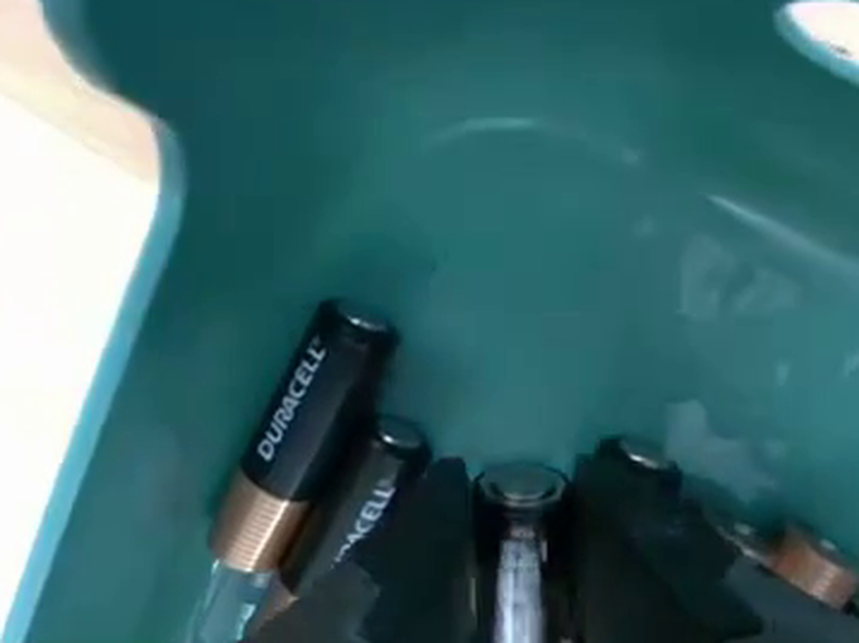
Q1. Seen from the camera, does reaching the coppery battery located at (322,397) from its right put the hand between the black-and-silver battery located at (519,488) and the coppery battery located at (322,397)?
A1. Yes

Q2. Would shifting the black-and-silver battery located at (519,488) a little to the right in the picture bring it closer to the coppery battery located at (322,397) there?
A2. No

